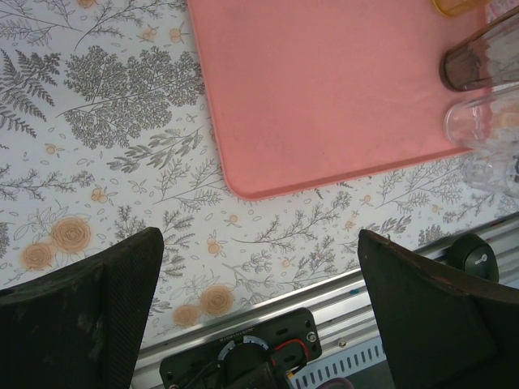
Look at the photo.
Q: Would the gripper still be short of the salmon-pink plastic tray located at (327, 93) after advancing 6 in in the direction it points?
A) No B) Yes
A: B) Yes
Q: State the lateral offset of the salmon-pink plastic tray with respect to the gripper tips.
A) right by 3 in B) left by 3 in
A: A) right by 3 in
